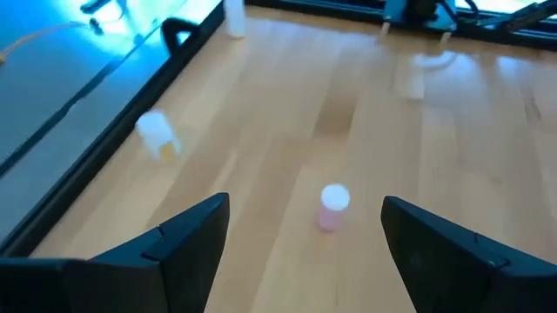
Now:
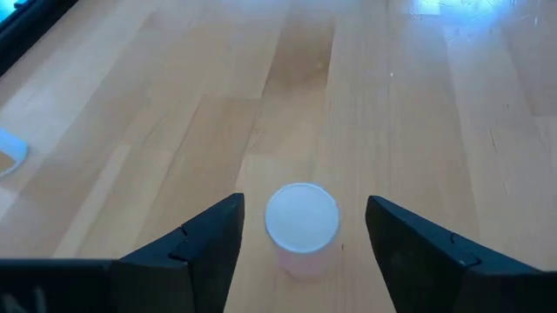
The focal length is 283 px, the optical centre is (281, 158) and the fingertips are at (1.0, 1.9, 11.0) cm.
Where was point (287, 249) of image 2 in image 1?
[330, 209]
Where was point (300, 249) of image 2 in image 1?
[335, 210]
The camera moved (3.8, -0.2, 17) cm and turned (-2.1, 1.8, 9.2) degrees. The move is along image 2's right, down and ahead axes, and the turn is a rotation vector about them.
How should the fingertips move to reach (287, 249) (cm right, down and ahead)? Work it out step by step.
Match in image 1: (330, 209)
Lens distortion: small
Without the rotation = (330, 209) rotated by (2.1, -1.8, -9.2) degrees = (327, 190)
Disparity in y = 190 - 249 = -59 px
Pixels from centre = 190 - 158 = 32 px
Depth = (focal length × move down - pixels from centre × move ahead) / disparity = (283 × (-0.2) - 32 × 17) / (-59) = (-56.6 - 544) / (-59) = -600.6 / (-59) = 10.2 cm
Right of the camera = (x - centre x) × depth / focal length = (287 - 281) × 10.2 / 283 = 0.2 cm
Down from the camera = (y - centre y) × depth / focal length = (249 - 158) × 10.2 / 283 = 3.3 cm
Offset = (right, down, depth) - fingertips = (0.2, 3.3, 10.2) - (1.0, 1.9, 11.0) = (-0.8, 1.4, -0.8) cm
Would the fingertips close on that exact spot? maybe
